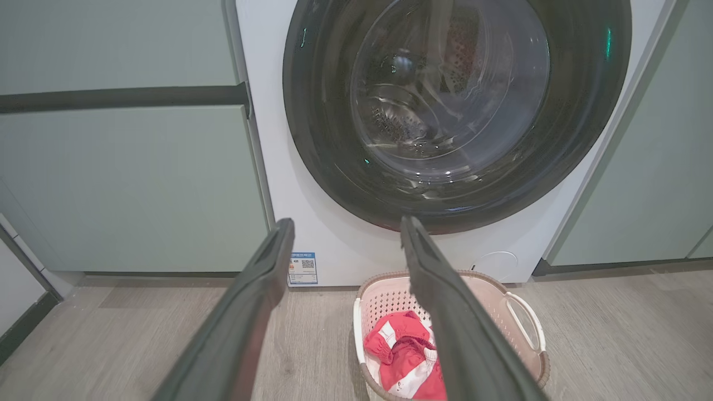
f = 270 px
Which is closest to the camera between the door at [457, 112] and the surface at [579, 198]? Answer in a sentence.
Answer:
Comparing the door at [457, 112] and the surface at [579, 198], the smaller distance from the camera belongs to the door at [457, 112].
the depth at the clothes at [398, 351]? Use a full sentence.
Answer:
The camera's distance to the clothes at [398, 351] comes out to 51.9 cm.
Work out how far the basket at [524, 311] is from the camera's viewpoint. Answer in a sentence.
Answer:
The range from the camera to the basket at [524, 311] is 47.1 cm.
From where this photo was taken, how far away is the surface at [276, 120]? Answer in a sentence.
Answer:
Looking through the camera, the surface at [276, 120] is about 44.3 cm away.
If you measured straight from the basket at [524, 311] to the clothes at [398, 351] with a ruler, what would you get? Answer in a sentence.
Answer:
The clothes at [398, 351] lie at a distance from the basket at [524, 311] of about 23.9 cm.
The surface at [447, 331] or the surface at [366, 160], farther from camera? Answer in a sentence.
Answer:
Of the surface at [447, 331] and the surface at [366, 160], the one sitting further away is the surface at [366, 160].
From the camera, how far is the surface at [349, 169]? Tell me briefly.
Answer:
The surface at [349, 169] sits 46.9 cm from the camera.
